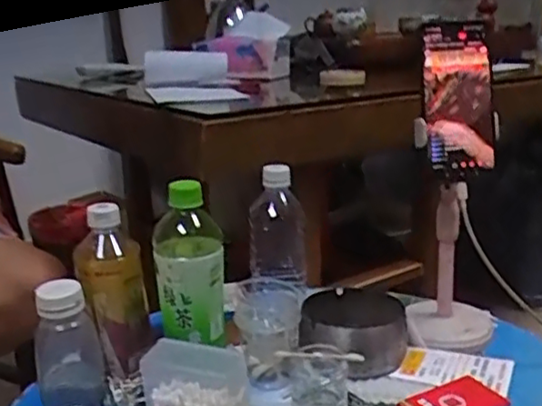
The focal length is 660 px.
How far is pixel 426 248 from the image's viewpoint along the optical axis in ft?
4.04

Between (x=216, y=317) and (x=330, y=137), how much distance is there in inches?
17.72

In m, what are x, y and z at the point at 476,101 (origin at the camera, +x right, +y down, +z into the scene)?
(0.210, -0.104, 0.667)

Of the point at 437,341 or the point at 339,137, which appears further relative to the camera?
the point at 339,137

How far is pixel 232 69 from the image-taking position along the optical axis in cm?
117.5

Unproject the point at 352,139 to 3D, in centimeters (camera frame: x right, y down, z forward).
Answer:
(13.4, -10.5, 107.7)

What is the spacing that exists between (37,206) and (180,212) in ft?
4.28

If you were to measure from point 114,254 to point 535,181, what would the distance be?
59.65 inches

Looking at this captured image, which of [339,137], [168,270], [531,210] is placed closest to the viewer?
[168,270]

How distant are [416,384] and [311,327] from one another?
122 millimetres

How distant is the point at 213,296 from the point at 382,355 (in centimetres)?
18.5

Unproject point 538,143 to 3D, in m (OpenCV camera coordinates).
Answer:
(0.764, -0.172, 1.843)

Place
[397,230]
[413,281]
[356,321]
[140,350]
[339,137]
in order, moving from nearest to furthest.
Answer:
[140,350] → [356,321] → [339,137] → [413,281] → [397,230]

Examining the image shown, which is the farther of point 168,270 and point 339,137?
point 339,137

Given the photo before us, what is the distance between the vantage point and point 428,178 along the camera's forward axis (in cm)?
129.0

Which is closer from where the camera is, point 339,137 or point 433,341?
point 433,341

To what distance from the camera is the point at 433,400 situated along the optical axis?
59.1 cm

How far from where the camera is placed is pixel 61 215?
2.04 m

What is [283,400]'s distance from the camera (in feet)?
2.10

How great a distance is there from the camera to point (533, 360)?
27.75 inches

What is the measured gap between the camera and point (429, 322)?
0.74m

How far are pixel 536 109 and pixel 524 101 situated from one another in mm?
61

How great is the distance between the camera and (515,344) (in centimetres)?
73.5
